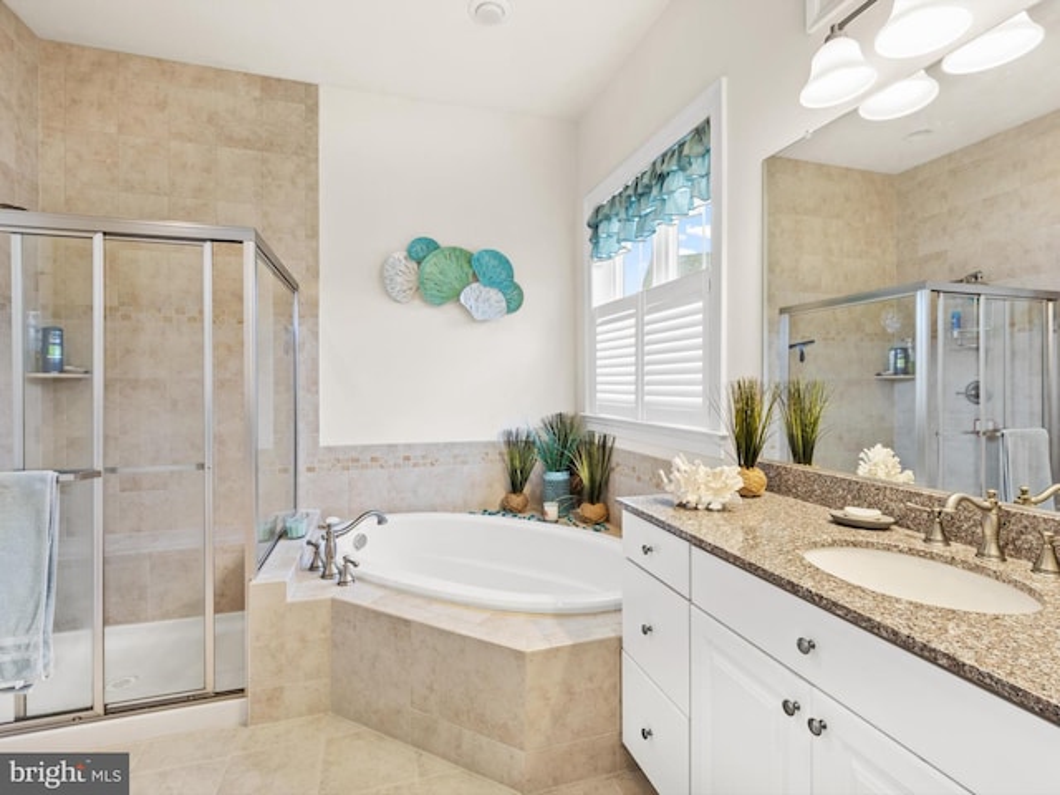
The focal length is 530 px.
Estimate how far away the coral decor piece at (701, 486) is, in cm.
148.7
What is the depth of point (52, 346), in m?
1.994
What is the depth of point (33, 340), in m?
1.967
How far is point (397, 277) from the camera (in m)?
2.990
